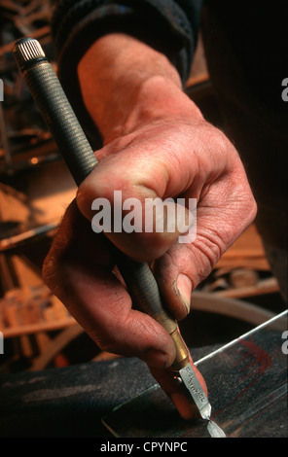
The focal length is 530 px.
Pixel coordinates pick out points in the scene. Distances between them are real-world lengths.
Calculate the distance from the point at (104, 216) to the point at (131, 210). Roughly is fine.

1 centimeter.

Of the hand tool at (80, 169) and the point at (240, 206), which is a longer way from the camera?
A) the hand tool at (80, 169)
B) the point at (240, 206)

B) the point at (240, 206)

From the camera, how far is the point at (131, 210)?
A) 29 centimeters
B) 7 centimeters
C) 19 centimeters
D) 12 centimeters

C) 19 centimeters

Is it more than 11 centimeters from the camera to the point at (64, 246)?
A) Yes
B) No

A) Yes

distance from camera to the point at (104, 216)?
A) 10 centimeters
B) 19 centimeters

B) 19 centimeters

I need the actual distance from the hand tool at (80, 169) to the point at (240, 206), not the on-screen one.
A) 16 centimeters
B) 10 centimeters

B) 10 centimeters

